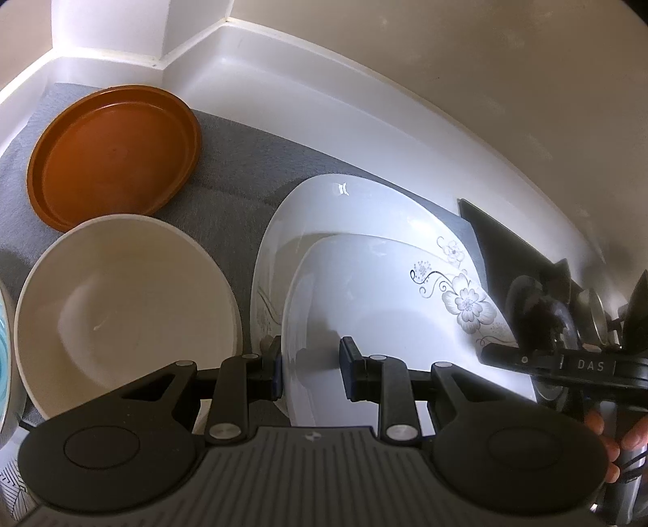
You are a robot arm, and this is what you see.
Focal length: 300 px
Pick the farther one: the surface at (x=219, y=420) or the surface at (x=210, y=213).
the surface at (x=210, y=213)
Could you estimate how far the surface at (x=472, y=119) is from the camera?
31.4 cm
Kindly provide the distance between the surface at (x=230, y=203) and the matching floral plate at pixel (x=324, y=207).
6.3 cm
